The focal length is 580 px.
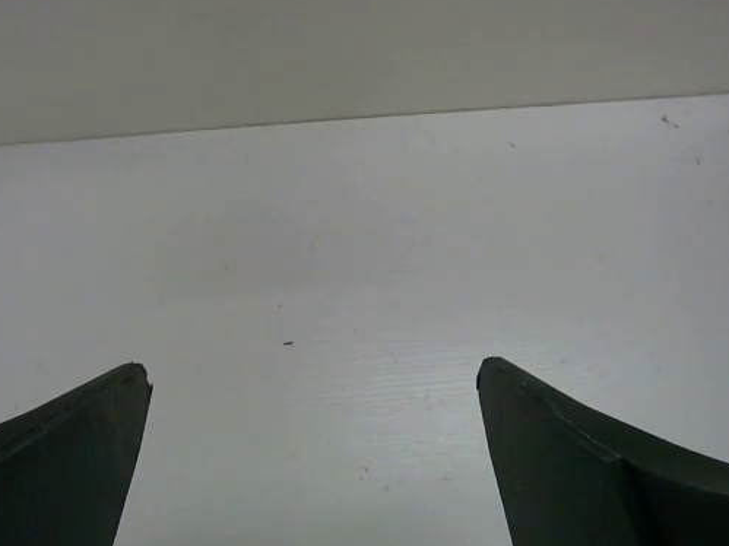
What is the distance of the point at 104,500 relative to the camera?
0.377 feet

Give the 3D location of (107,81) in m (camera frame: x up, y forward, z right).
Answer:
(0.139, 0.411, -0.186)

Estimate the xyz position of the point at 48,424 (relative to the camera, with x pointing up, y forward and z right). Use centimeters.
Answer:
(-2.6, 9.5, -5.4)

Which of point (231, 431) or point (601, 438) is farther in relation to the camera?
point (231, 431)

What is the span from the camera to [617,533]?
3.06 inches

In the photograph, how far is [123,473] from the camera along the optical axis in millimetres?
126

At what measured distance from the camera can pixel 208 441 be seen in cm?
41.1

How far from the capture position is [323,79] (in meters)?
0.43

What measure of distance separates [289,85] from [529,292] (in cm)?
24.0

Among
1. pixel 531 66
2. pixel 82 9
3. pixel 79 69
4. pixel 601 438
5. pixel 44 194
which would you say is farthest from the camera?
pixel 44 194

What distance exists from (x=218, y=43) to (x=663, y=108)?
0.37 meters

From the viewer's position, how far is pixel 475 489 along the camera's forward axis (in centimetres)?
40.2

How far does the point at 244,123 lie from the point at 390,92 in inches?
4.88

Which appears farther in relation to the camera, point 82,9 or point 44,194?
point 44,194

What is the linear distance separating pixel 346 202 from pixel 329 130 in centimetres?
6.7

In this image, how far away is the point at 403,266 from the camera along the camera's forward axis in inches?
17.91

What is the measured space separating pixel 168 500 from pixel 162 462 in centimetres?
2.7

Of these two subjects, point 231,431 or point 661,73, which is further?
point 661,73

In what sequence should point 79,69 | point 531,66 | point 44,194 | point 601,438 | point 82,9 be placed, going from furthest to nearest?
point 44,194 > point 531,66 > point 79,69 > point 82,9 > point 601,438

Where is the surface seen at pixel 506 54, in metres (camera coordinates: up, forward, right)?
(0.156, 0.423, 0.101)

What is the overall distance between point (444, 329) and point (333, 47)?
0.22 m

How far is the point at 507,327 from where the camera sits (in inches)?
17.32

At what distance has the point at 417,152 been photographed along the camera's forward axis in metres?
0.49
